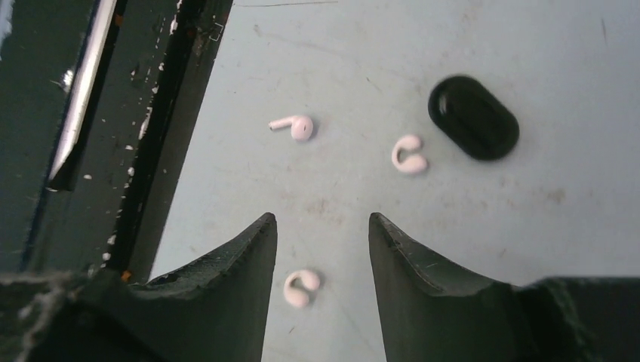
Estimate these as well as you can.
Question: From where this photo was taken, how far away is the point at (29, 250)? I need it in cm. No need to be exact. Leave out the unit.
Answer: 24

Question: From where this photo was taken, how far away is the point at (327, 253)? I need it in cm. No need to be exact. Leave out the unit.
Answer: 24

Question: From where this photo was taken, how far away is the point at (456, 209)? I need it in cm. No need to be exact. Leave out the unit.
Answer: 23

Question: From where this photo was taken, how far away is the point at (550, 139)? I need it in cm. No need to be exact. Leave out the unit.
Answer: 23

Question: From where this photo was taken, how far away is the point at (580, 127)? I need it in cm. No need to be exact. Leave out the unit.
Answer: 23

